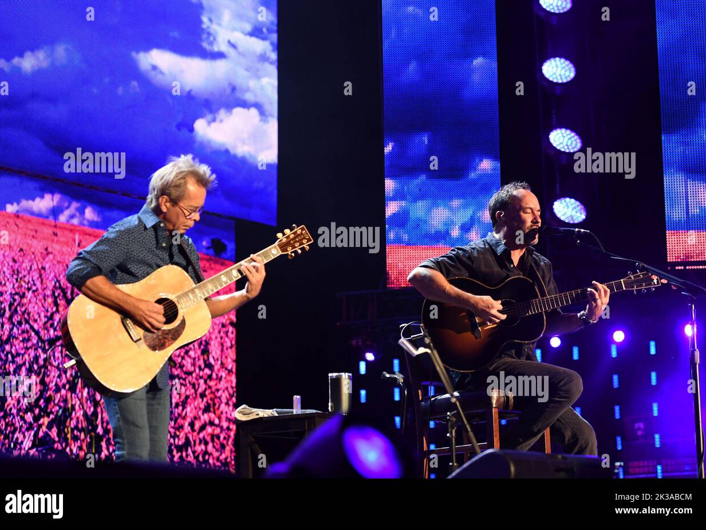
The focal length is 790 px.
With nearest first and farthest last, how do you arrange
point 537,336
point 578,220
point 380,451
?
point 380,451
point 537,336
point 578,220

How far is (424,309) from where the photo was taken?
435 cm

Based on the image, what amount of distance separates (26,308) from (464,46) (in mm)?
4226

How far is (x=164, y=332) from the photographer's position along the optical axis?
3722 millimetres

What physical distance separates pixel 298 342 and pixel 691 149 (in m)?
4.26

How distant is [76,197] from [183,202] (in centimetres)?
307

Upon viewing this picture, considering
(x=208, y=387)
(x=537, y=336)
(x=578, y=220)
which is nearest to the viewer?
(x=537, y=336)

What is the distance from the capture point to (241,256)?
795cm

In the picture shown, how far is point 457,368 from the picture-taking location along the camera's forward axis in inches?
168

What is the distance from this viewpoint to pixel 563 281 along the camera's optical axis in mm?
6588

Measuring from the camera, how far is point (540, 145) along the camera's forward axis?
21.2 ft

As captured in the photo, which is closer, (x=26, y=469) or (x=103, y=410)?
(x=26, y=469)

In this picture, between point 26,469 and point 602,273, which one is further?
point 602,273

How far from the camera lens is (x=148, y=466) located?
2506mm

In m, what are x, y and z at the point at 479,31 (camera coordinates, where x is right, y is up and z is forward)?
(1.10, 2.03, 6.88)

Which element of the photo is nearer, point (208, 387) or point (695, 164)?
point (695, 164)

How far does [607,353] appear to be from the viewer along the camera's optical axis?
7.08 metres

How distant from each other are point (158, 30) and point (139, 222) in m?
3.79

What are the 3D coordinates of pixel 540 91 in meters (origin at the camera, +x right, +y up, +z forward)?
(1.53, 1.41, 6.45)

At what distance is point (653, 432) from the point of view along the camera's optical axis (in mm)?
6870

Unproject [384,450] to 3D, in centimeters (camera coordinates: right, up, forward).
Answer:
(9, -53, 228)

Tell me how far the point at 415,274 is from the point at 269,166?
367 centimetres

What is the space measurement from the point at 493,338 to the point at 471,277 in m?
0.40
